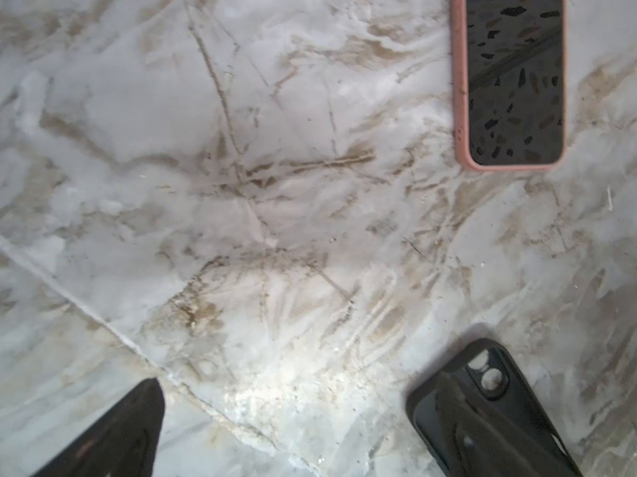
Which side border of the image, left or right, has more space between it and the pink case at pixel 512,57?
Left.
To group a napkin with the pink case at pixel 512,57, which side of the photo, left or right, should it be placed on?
Right.
